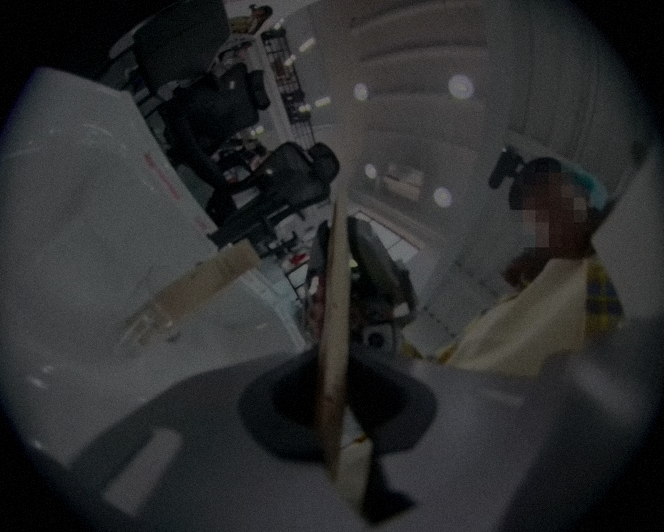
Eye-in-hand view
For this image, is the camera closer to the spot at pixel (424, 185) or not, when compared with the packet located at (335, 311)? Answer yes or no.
no
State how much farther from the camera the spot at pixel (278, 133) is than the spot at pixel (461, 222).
about 2.20 m
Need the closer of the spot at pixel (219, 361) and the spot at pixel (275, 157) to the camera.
the spot at pixel (219, 361)
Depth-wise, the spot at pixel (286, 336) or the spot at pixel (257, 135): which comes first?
the spot at pixel (286, 336)
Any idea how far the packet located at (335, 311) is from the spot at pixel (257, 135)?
about 6.13 m
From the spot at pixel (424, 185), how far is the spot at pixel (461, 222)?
about 3.39 m
